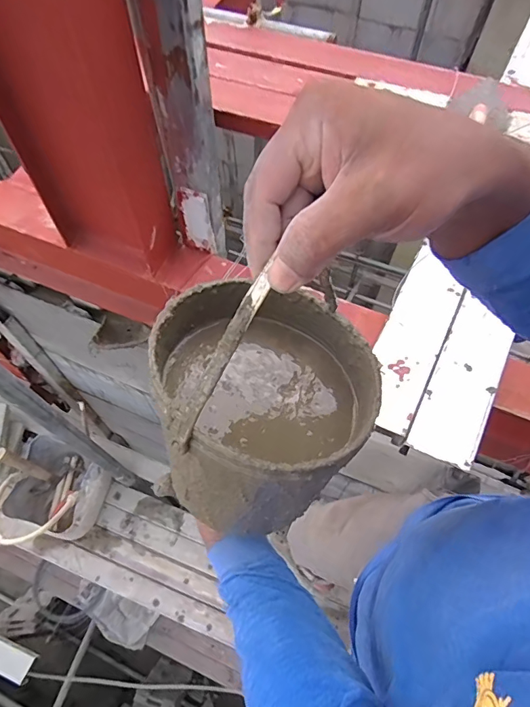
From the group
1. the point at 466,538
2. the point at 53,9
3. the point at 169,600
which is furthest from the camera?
the point at 169,600

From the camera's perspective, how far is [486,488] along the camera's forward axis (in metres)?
1.045

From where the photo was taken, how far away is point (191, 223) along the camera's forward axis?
848 millimetres

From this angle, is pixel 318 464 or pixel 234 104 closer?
pixel 318 464

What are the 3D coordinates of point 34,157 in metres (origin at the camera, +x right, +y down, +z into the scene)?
(-0.378, -0.317, 0.744)

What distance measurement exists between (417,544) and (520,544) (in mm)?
134

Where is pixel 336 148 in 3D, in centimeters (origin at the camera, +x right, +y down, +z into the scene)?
(3.1, -8.9, 20.4)

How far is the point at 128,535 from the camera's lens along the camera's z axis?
1.463 m

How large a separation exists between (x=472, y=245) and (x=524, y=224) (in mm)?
29

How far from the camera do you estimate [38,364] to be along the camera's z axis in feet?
5.675

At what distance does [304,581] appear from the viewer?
1.316 meters

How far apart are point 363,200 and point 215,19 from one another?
1250 millimetres

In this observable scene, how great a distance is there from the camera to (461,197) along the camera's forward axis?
20.9cm

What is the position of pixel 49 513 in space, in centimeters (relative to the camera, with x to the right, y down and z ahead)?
(-73.4, 54.8, 143.6)

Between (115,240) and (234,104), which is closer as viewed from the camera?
(115,240)

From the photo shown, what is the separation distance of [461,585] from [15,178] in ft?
3.797

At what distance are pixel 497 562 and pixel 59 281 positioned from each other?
43.86 inches

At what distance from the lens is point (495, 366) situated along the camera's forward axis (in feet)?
2.376

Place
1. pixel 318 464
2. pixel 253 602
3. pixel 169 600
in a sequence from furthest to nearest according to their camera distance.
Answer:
1. pixel 169 600
2. pixel 253 602
3. pixel 318 464

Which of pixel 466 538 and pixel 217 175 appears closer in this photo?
pixel 466 538

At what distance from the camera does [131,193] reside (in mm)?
778

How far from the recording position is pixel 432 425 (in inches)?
26.79

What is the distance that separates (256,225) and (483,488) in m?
1.051
